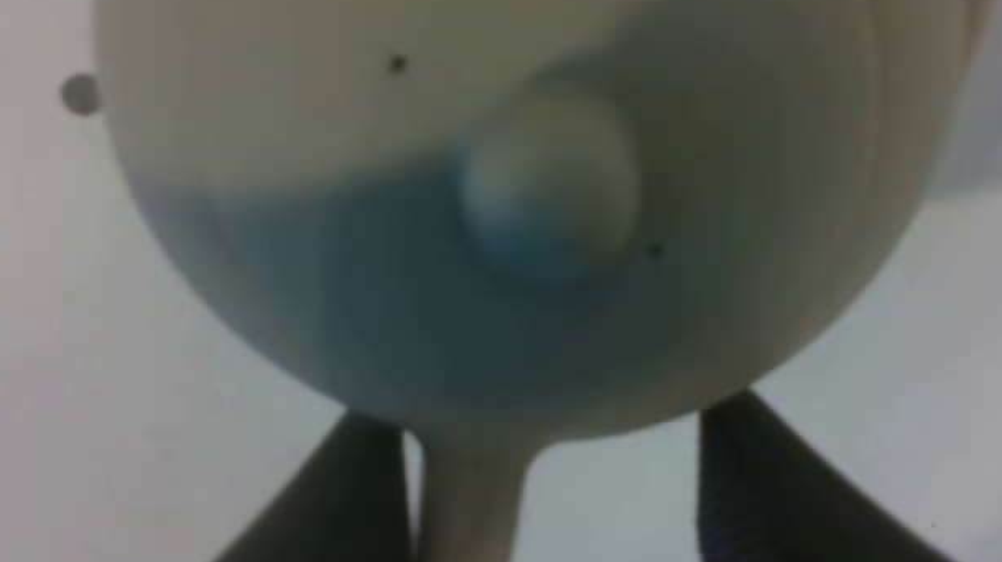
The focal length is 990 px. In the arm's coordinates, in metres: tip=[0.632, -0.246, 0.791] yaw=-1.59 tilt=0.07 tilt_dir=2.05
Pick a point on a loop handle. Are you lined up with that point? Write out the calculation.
Loop handle: at (469, 515)
Spot straight below the gripper: (551, 251)
Gap right in the image ≈ -0.008 m
Gap up in the image ≈ 0.003 m
Image right, in the arm's axes = (cos(yaw), sin(yaw)) = (cos(-1.59), sin(-1.59)) = (-0.019, -1.000)
Image up, in the arm's axes = (-sin(yaw), cos(yaw)) = (1.000, -0.019)
Move = gap right × image right + gap up × image up = -0.008 × (-0.019, -1.000) + 0.003 × (1.000, -0.019) = (0.003, 0.008) m
Goal = tip + move = (0.632, -0.246) + (0.003, 0.008) = (0.635, -0.238) m
Length of the move = √(0.003² + 0.008²) = 0.009 m
Lined up (within 0.02 m)? 0.009 < 0.02, so yes
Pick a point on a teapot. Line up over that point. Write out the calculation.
Teapot: at (510, 120)
Spot straight below the gripper: (551, 251)
Gap right in the image ≈ -0.003 m
Gap up in the image ≈ 0.050 m
Image right, in the arm's axes = (cos(yaw), sin(yaw)) = (cos(-1.59), sin(-1.59)) = (-0.019, -1.000)
Image up, in the arm's axes = (-sin(yaw), cos(yaw)) = (1.000, -0.019)
Move = gap right × image right + gap up × image up = -0.003 × (-0.019, -1.000) + 0.050 × (1.000, -0.019) = (0.050, 0.002) m
Goal = tip + move = (0.632, -0.246) + (0.050, 0.002) = (0.682, -0.244) m
Length of the move = √(0.050² + 0.002²) = 0.050 m
Lined up already (within 0.02 m)? 0.050 ≥ 0.02, so no
